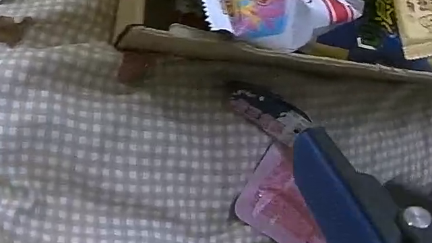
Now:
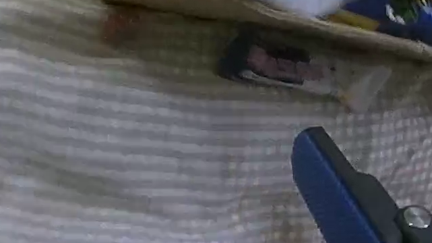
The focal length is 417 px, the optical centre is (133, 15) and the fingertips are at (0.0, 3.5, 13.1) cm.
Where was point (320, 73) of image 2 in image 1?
[302, 99]
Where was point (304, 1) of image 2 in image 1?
[282, 40]
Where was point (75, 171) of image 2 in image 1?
[101, 187]
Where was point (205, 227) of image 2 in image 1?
[213, 232]
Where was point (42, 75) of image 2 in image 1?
[70, 110]
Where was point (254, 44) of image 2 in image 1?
[245, 78]
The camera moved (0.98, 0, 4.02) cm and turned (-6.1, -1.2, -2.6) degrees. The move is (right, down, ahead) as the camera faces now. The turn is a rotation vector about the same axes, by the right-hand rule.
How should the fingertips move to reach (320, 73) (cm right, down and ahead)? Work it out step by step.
Match in image 1: (302, 99)
Lens distortion: significant, but it mostly cancels in the depth
Without the rotation = (302, 99) rotated by (6.1, 1.2, 2.6) degrees = (306, 62)
Disparity in x = 306 − 320 = -14 px
Pixels from centre = 306 − 133 = 173 px
Depth = (focal length × move right − pixels from centre × move ahead) ÷ disparity = (417 × 0.98 − 173 × 4.02) ÷ (-14) = (408.66 − 695.46) ÷ (-14) = -286.8 ÷ (-14) = 20.5 cm
Right of the camera ≈ 10.0 cm
Down from the camera ≈ 3.1 cm
Offset = (right, down, depth) − fingertips = (10.0, 3.1, 20.5) − (0.0, 3.5, 13.1) = (10.0, -0.4, 7.4) cm
If I closed now, would that point be between the fingertips? no
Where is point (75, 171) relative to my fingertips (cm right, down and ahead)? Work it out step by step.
Match in image 1: (101, 187)
Lens distortion: too large to triangulate
Estimated depth ≈ 16.9 cm
Right of the camera ≈ -2.5 cm
Down from the camera ≈ 6.7 cm
Offset = (right, down, depth) − fingertips = (-2.5, 6.7, 16.9) − (0.0, 3.5, 13.1) = (-2.5, 3.2, 3.8) cm
If I closed now, would that point be between the fingertips? no
